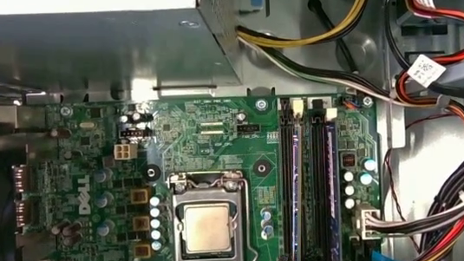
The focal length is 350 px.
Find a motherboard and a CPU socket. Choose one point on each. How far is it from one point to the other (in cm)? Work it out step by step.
Motherboard: pixel (168, 203), depth ≈ 23.2 cm
CPU socket: pixel (209, 199), depth ≈ 23.0 cm
Offset across the image ≈ 2.8 cm
Depth offset = 23.2 - 23.0 = 0.2 cm
Total distance = √(offset across the image² + depth offset²) = √(2.8² + 0.2²) = 2.8 cm
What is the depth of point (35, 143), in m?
0.213
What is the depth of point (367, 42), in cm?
24.9
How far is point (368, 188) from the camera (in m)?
0.236
